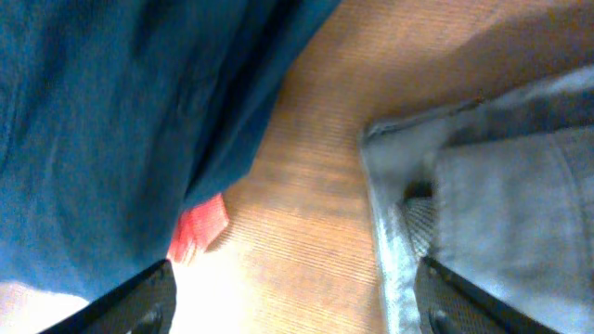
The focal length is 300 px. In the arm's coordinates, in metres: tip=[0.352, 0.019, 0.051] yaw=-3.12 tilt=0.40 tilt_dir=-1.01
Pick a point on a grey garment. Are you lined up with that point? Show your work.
Grey garment: pixel (514, 226)
Where the gripper would land: (321, 221)
Gap right in the image ≈ 0.077 m
Gap up in the image ≈ 0.010 m
Image right, in the arm's axes = (cos(yaw), sin(yaw)) = (cos(-3.12), sin(-3.12)) = (-1.000, -0.022)
Image up, in the arm's axes = (-sin(yaw), cos(yaw)) = (0.022, -1.000)
Move = gap right × image right + gap up × image up = 0.077 × (-1.000, -0.022) + 0.010 × (0.022, -1.000) = (-0.077, -0.012) m
Target = tip + move = (0.352, 0.019) + (-0.077, -0.012) = (0.275, 0.007) m
Length of the move = √((-0.077)² + (-0.012)²) = 0.078 m
Lined up (within 0.02 m)? 0.078 ≥ 0.02, so no
